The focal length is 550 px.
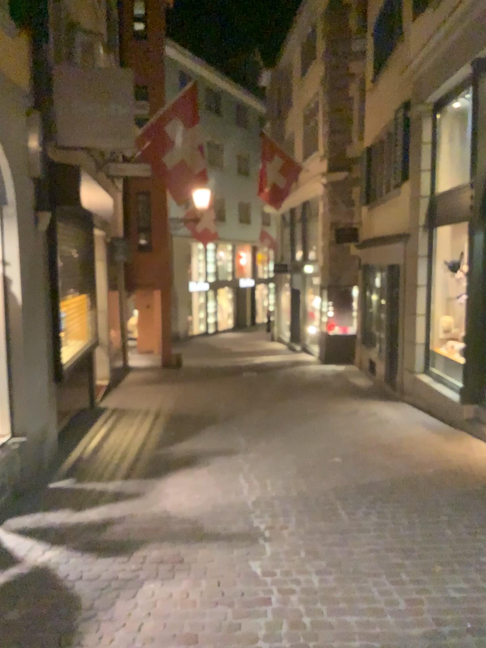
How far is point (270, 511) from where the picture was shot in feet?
13.8

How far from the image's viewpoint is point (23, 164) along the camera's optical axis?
484cm

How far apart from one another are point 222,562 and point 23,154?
12.4ft

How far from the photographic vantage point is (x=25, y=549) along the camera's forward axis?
351cm

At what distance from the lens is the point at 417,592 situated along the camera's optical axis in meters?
3.03

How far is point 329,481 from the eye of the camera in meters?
4.88

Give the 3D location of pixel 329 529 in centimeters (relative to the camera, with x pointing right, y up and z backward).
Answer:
(62, -150, -387)

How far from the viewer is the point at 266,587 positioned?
3.07 metres

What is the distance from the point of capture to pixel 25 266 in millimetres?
4809

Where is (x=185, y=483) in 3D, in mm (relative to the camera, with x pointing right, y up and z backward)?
(-502, -1463, -4801)

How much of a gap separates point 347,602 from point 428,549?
35.1 inches

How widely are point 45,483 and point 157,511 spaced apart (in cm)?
118

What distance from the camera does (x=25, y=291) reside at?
482 centimetres

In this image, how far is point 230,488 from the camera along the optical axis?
470 centimetres

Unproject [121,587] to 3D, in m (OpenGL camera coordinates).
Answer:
(-0.68, -1.52, -3.07)
